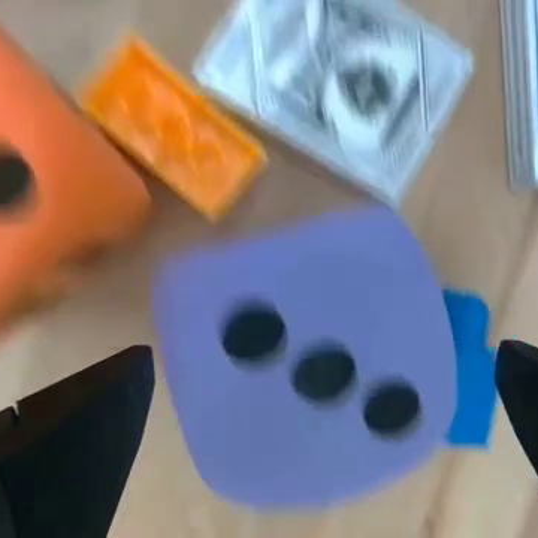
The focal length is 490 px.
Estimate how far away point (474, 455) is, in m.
0.220
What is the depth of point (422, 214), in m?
0.209
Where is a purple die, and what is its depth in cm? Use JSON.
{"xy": [311, 359], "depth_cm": 12.6}
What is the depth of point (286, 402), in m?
0.126
